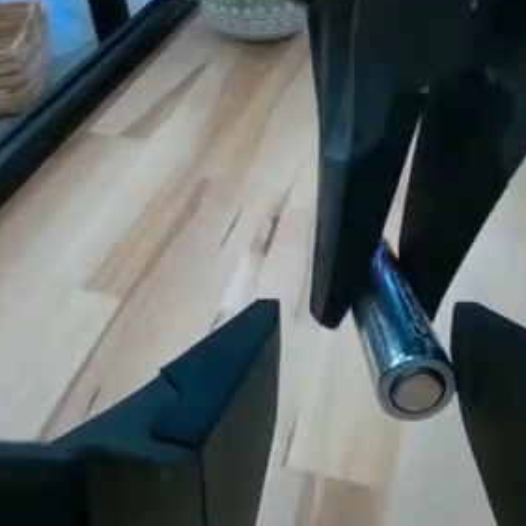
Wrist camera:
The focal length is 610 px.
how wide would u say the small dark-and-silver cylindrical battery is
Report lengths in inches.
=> The small dark-and-silver cylindrical battery: about 0.5 inches.
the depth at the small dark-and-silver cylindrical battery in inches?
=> The camera is 4.1 inches from the small dark-and-silver cylindrical battery.
